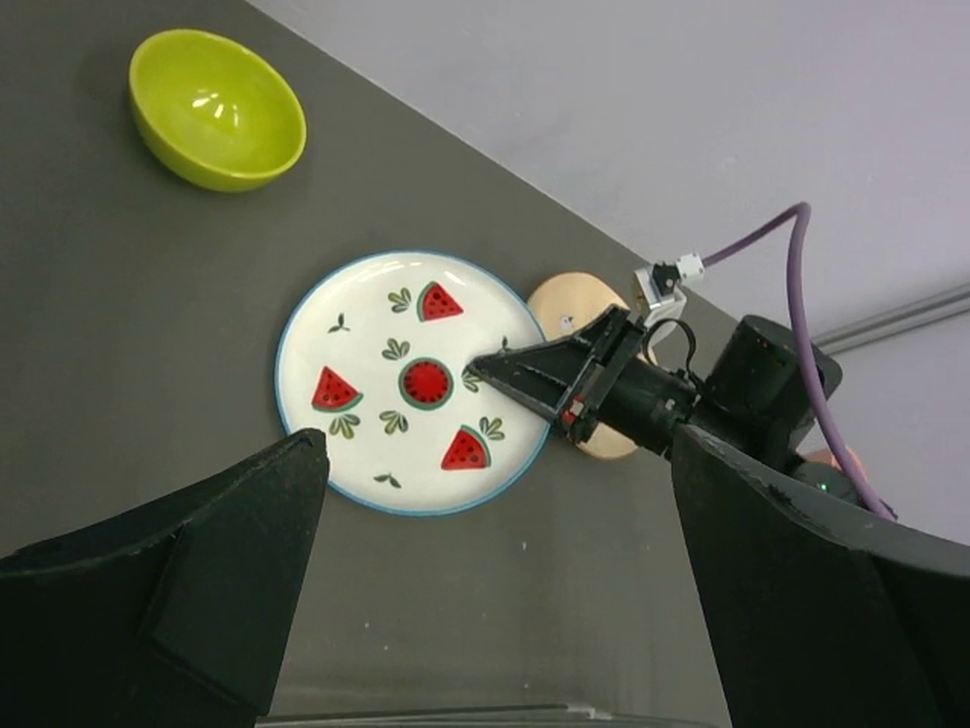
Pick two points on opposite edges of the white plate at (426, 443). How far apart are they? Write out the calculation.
Physical size ~ 20.4 cm
Edges: (401, 251), (419, 515)
Size in the image = sqrt((419 - 401)**2 + (515 - 251)**2) = 265 px
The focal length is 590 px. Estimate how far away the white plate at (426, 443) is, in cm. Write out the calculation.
Depth = focal length * physical size / size in the image = 590 * 20.4 / 265 = 45.4 cm
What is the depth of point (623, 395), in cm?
42.0
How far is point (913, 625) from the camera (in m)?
0.061
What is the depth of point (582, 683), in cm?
49.7
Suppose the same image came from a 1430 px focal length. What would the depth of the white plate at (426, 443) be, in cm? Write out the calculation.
Depth = focal length * physical size / size in the image = 1430 * 20.4 / 265 = 110.1 cm
